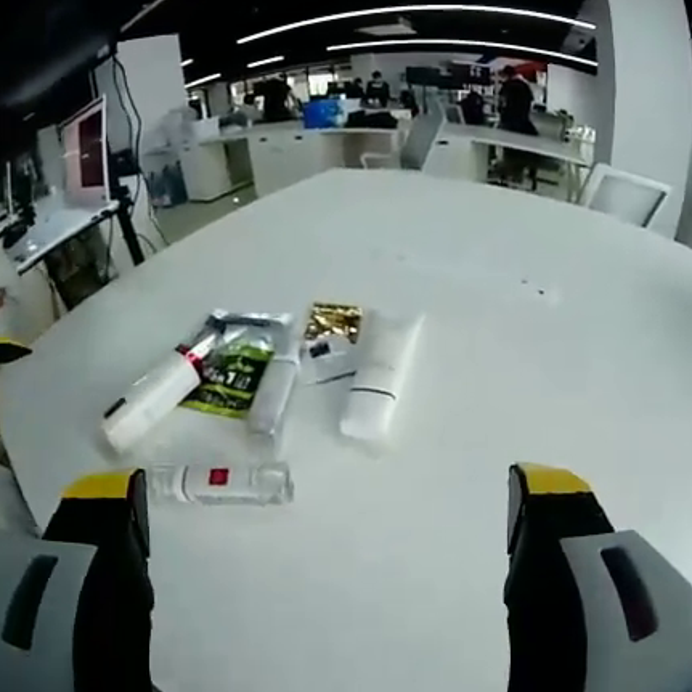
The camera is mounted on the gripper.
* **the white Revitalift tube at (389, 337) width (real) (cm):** 4.4
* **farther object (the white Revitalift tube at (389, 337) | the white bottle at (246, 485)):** white Revitalift tube
